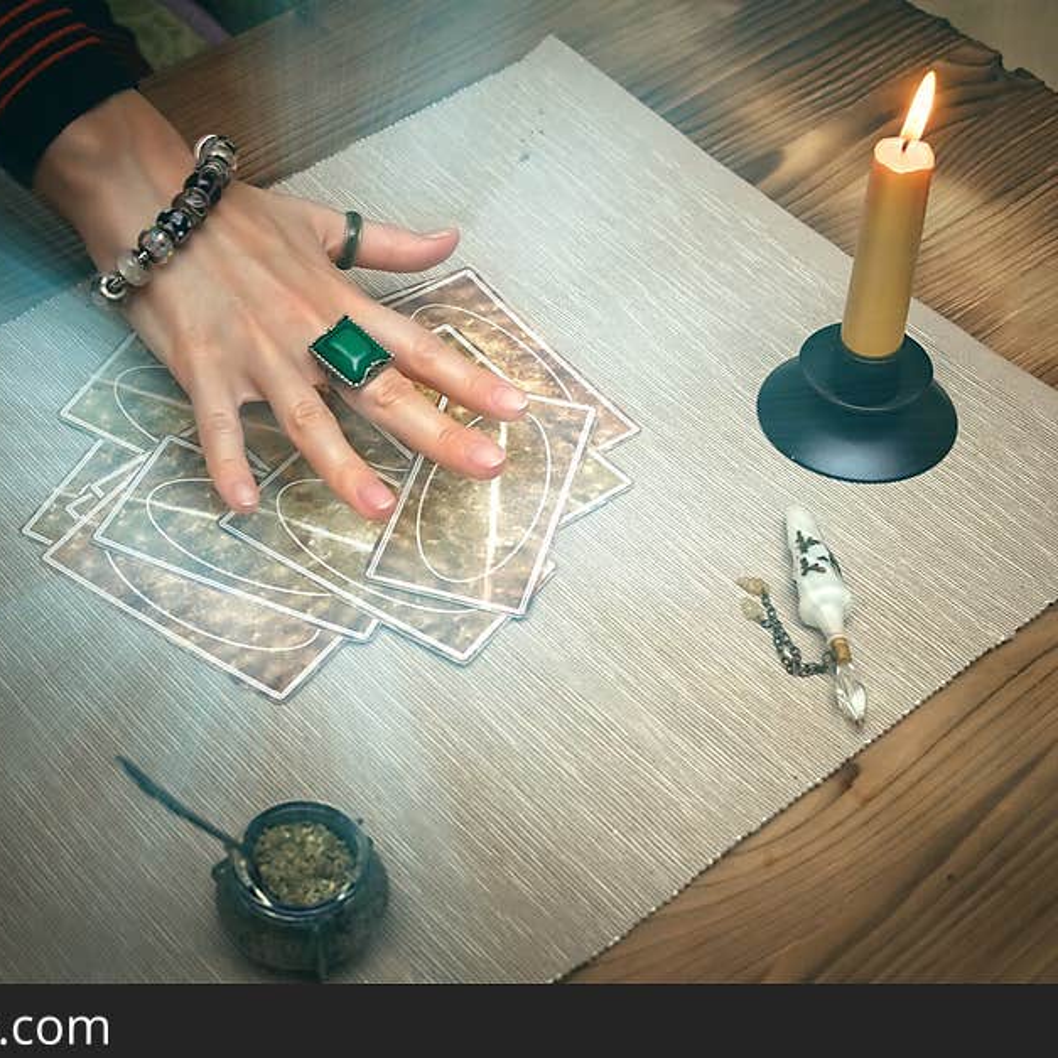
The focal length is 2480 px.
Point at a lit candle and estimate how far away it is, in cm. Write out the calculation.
Position in the image: (890, 233)
Endpoints: (866, 355), (930, 71)
Apparent size = sqrt((930 - 866)^2 + (355 - 71)^2) = 291 px
True size: about 11.5 cm
Depth = focal length * true size / apparent size = 2480 * 11.5 / 291 = 98.0 cm
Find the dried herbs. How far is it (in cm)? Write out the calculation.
Position in the image: (302, 863)
Endpoints: (253, 851), (350, 874)
Apparent size = sqrt((350 - 253)^2 + (874 - 851)^2) = 100 px
True size: about 3.6 cm
Depth = focal length * true size / apparent size = 2480 * 3.6 / 100 = 89.3 cm
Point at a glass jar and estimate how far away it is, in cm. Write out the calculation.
Position in the image: (302, 923)
Endpoints: (223, 925), (387, 873)
Apparent size = sqrt((387 - 223)^2 + (925 - 873)^2) = 172 px
True size: about 6.2 cm
Depth = focal length * true size / apparent size = 2480 * 6.2 / 172 = 89.4 cm
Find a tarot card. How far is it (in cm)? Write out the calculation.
Position in the image: (345, 561)
Endpoints: (260, 493), (480, 652)
Apparent size = sqrt((480 - 260)^2 + (652 - 493)^2) = 271 px
True size: about 11.2 cm
Depth = focal length * true size / apparent size = 2480 * 11.2 / 271 = 102.5 cm
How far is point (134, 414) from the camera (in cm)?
108.1
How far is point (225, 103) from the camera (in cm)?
120.8
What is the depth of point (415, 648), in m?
0.99
